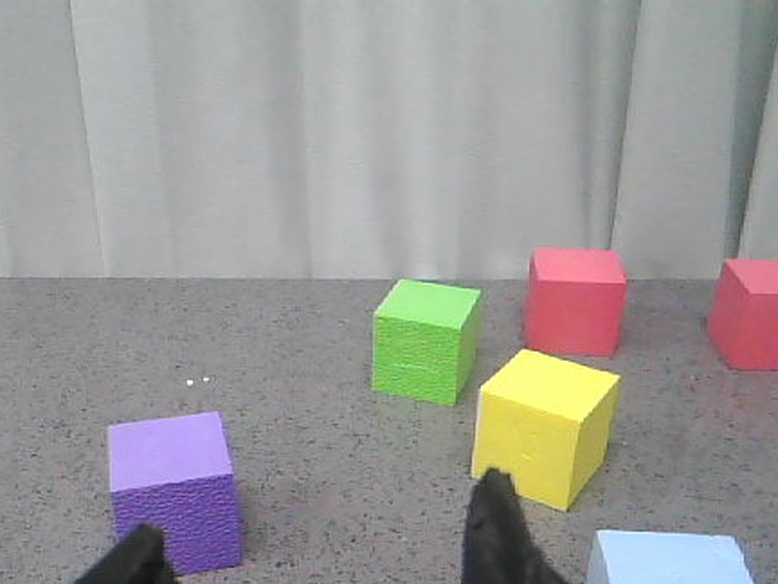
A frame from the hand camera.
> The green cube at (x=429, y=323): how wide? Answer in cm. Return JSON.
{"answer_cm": 7.3}
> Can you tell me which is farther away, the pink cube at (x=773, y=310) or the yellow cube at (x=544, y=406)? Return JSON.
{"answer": "pink cube"}
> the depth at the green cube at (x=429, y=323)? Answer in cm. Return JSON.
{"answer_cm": 57.7}
